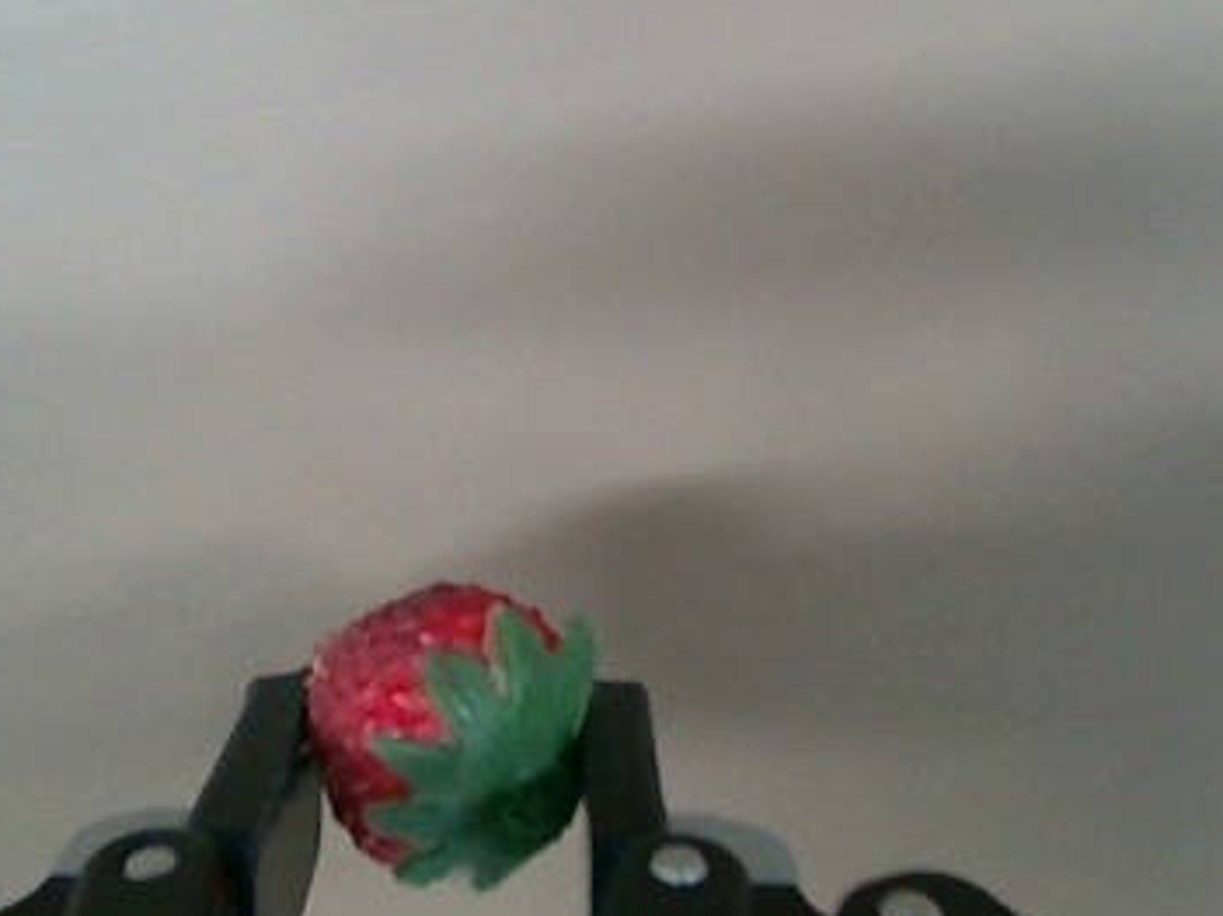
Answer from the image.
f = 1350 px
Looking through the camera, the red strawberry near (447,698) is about 141 millimeters away.
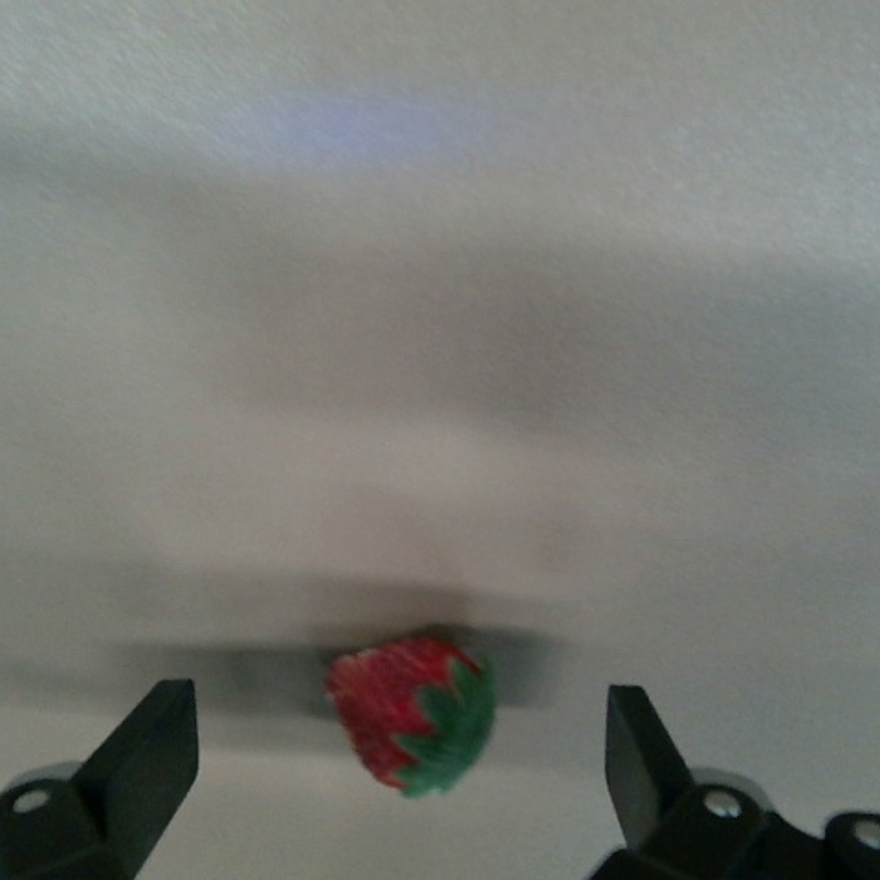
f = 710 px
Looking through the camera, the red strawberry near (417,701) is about 139 millimeters away.
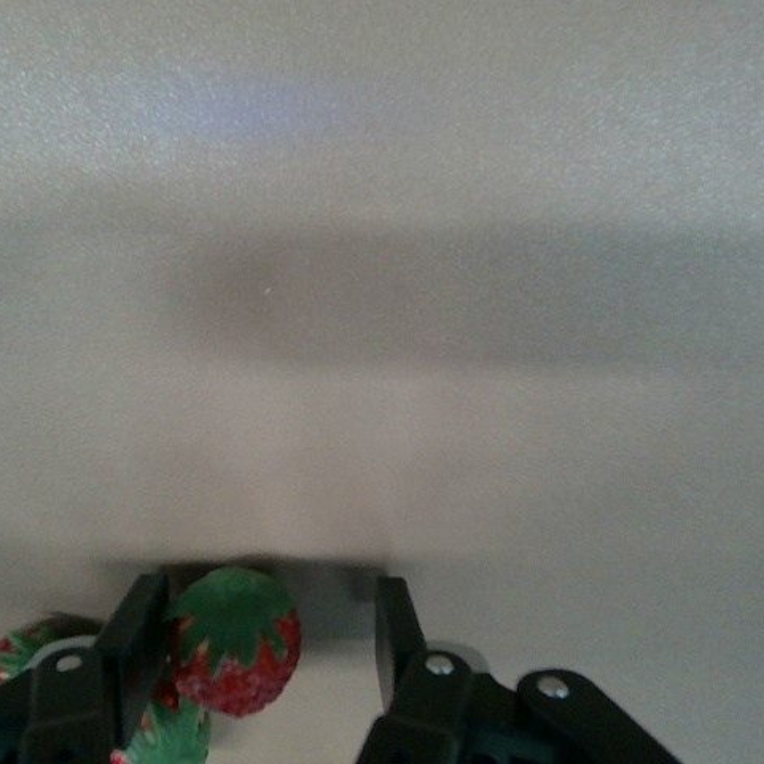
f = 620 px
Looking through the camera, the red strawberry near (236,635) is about 136 millimeters away.
